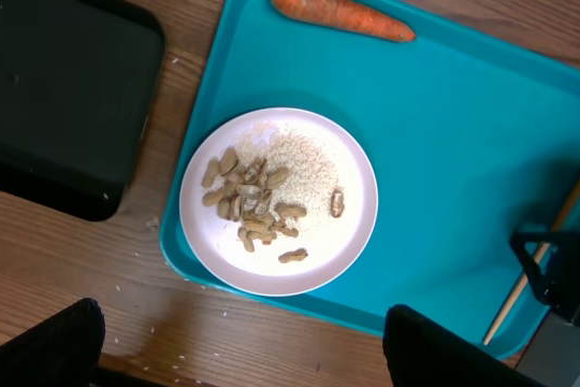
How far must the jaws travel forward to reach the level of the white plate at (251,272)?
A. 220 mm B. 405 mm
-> A
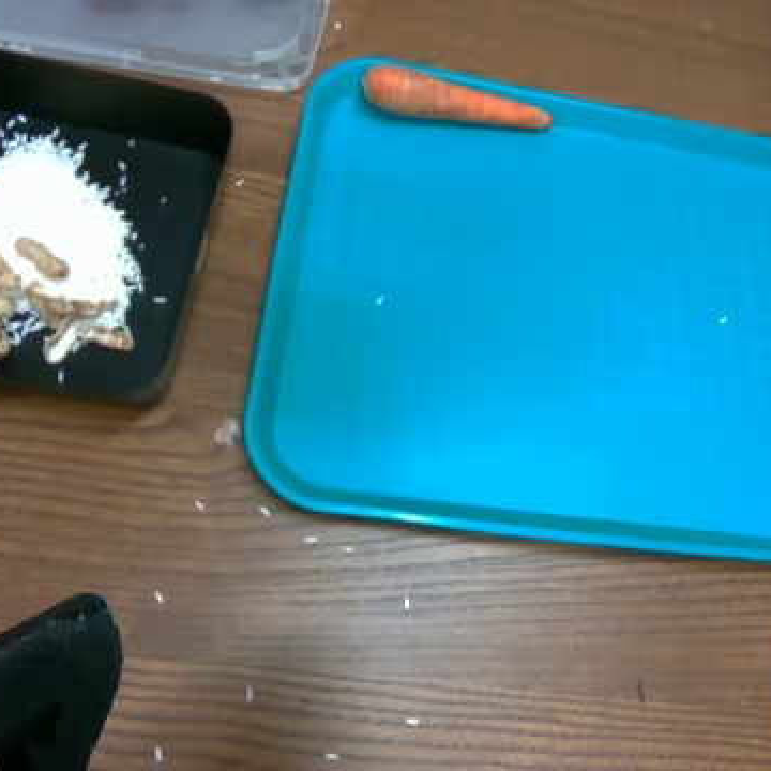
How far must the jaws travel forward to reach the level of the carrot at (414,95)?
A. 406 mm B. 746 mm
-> A
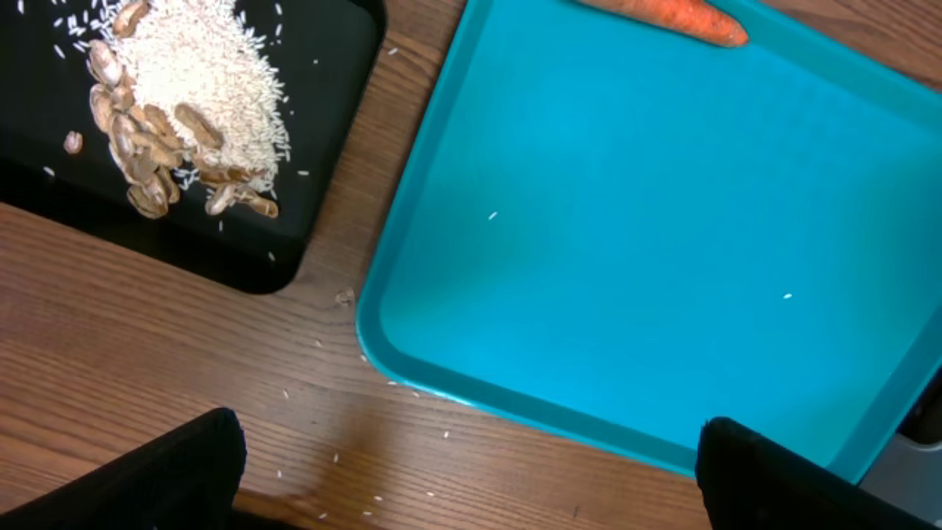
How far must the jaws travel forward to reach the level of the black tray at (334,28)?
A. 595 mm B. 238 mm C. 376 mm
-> B
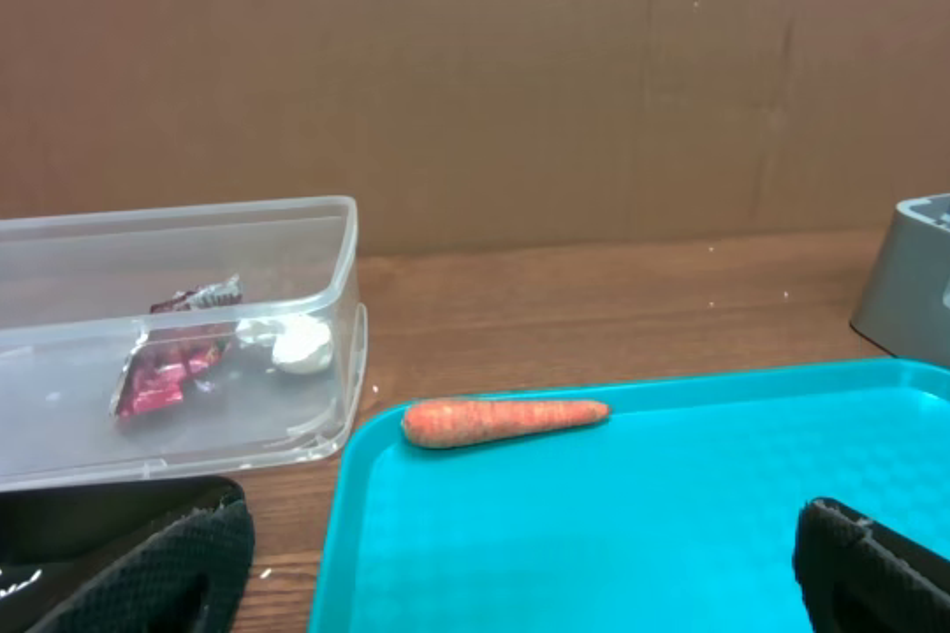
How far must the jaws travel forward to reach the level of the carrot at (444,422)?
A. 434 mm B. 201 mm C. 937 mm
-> B
